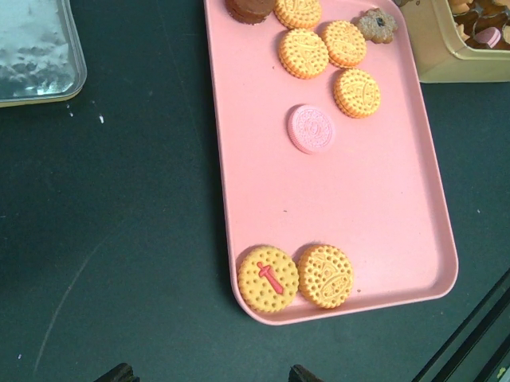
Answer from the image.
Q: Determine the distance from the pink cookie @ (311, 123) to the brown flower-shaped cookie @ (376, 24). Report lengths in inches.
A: 5.6 inches
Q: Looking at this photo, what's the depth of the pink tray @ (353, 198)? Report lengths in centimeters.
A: 30.2 centimeters
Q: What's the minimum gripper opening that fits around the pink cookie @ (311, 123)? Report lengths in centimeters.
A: 4.3 centimeters
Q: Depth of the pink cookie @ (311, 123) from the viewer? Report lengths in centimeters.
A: 29.9 centimeters
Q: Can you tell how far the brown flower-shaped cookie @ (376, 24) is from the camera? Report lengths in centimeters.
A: 34.4 centimeters
